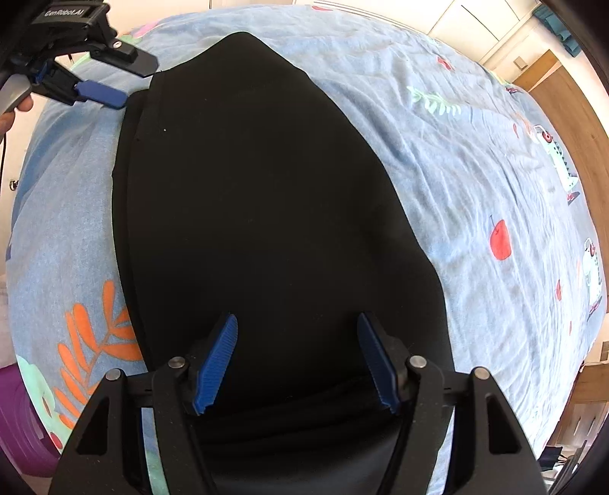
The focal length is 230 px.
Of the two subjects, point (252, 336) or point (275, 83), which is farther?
point (275, 83)

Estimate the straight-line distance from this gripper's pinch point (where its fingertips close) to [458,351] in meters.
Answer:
0.13

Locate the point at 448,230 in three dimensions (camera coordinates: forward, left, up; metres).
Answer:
(0.161, -0.123, 0.019)

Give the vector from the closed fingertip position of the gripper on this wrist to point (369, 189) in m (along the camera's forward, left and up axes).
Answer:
(0.002, -0.042, 0.075)

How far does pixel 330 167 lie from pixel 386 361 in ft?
0.35

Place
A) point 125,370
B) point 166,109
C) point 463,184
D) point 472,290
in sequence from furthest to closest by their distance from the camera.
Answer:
point 463,184 → point 472,290 → point 166,109 → point 125,370

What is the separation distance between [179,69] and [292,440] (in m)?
0.28

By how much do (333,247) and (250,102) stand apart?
114mm

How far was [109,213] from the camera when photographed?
0.387 feet

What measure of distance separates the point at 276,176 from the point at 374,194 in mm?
58

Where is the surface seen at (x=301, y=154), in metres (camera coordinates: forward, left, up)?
(0.129, -0.003, 0.059)

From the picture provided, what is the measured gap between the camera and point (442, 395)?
5.0 centimetres

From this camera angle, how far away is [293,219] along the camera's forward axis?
0.406 ft

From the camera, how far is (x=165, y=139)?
4.67 inches

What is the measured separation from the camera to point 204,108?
0.13 m

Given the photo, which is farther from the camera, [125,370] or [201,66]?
[201,66]

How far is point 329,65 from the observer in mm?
187

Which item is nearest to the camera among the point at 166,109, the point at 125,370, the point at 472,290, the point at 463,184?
the point at 125,370

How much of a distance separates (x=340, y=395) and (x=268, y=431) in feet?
0.14

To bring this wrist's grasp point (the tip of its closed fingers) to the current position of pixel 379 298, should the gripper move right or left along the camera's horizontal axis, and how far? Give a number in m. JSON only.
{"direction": "right", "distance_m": 0.043}

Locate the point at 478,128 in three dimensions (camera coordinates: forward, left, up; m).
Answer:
(0.220, -0.258, 0.179)

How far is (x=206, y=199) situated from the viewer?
117 mm

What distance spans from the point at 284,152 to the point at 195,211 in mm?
61

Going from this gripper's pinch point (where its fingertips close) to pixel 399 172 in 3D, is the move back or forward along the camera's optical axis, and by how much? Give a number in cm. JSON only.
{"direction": "forward", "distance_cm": 3.5}

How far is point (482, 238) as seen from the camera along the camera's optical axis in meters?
0.17

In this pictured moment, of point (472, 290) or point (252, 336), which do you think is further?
point (472, 290)

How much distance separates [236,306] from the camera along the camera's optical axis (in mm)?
109
